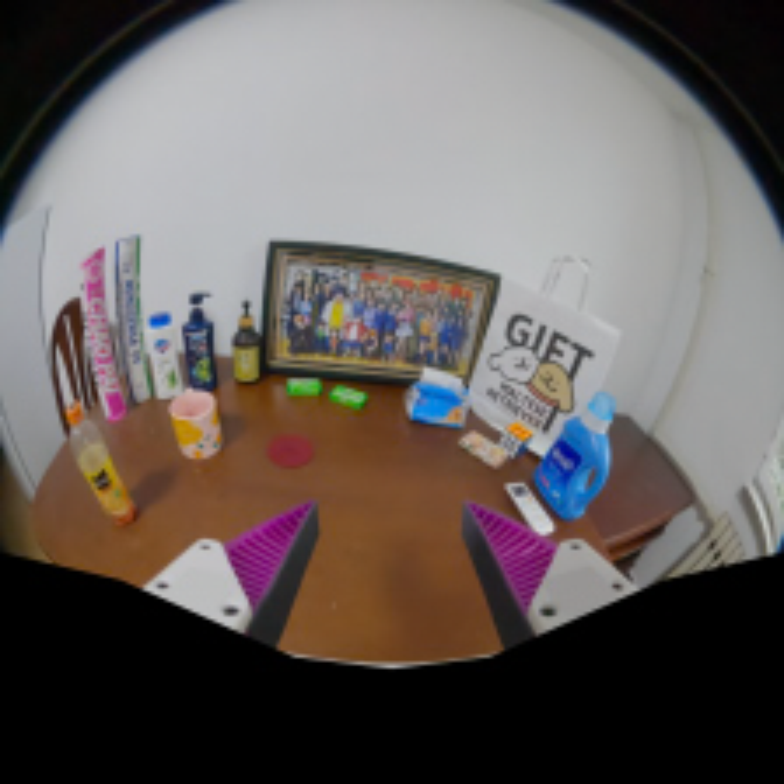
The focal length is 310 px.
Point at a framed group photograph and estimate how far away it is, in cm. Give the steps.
Location: (330, 313)
Edges: (372, 378), (385, 253)
Span in pixels = sqrt((385 - 372)^2 + (378 - 253)^2) = 126 px
Physical span: about 33.4 cm
Depth = focal length * physical span / span in pixels = 310 * 33.4 / 126 = 82.2 cm
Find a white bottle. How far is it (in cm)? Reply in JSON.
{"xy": [162, 337], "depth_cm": 52.6}
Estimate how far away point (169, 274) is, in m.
0.678
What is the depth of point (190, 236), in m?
0.637
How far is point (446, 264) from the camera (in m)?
0.738
